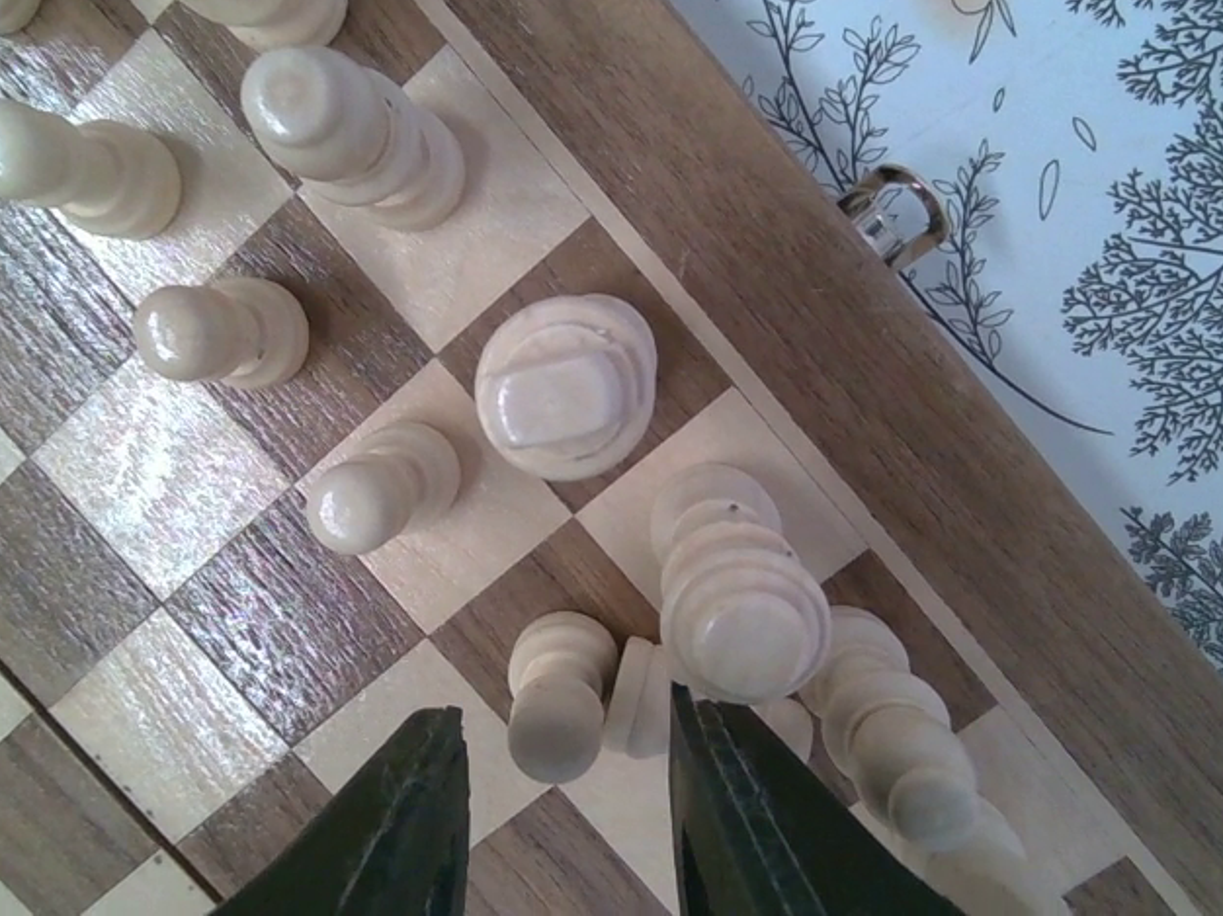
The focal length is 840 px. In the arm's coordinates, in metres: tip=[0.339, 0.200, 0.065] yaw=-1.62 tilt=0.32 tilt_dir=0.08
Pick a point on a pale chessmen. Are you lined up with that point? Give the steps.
Pale chessmen: pixel (90, 168)
Where the gripper would land: (590, 707)
Offset right in the image ≈ -0.062 m
Offset up in the image ≈ 0.069 m
Image right, in the arm's axes = (cos(yaw), sin(yaw)) = (cos(-1.62), sin(-1.62)) = (-0.049, -0.999)
Image up, in the arm's axes = (-sin(yaw), cos(yaw)) = (0.999, -0.049)
Move = offset right · image right + offset up · image up = -0.062 · (-0.049, -0.999) + 0.069 · (0.999, -0.049) = (0.072, 0.059) m
New position = tip + move = (0.339, 0.200) + (0.072, 0.059) = (0.411, 0.259) m
Distance to move = √(0.072² + 0.059²) = 0.093 m
Lined up (within 0.02 m)? 0.093 ≥ 0.02, so no
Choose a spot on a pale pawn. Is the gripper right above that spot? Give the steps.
Pale pawn: pixel (221, 331)
Where the gripper would land: (590, 707)
Offset right in the image ≈ -0.043 m
Offset up in the image ≈ 0.049 m
Image right, in the arm's axes = (cos(yaw), sin(yaw)) = (cos(-1.62), sin(-1.62)) = (-0.049, -0.999)
Image up, in the arm's axes = (-sin(yaw), cos(yaw)) = (0.999, -0.049)
Move = offset right · image right + offset up · image up = -0.043 · (-0.049, -0.999) + 0.049 · (0.999, -0.049) = (0.051, 0.041) m
New position = tip + move = (0.339, 0.200) + (0.051, 0.041) = (0.390, 0.241) m
Distance to move = √(0.051² + 0.041²) = 0.065 m
Lined up (within 0.02 m)? 0.065 ≥ 0.02, so no
